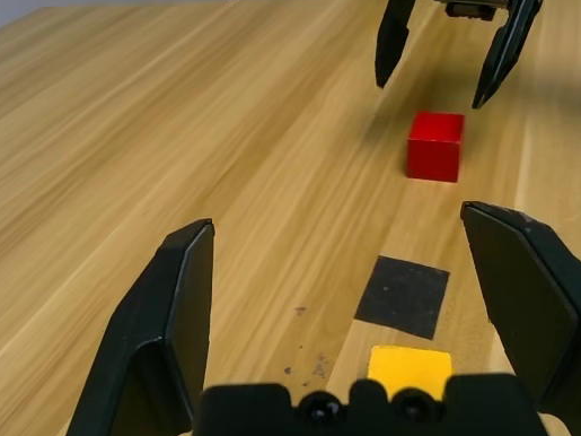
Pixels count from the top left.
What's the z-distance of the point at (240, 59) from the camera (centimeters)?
61
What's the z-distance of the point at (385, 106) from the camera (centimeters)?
47
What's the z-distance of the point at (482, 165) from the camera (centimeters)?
38
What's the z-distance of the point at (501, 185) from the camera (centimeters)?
35
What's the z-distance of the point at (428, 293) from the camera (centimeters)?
29
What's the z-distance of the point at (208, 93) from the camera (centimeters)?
55
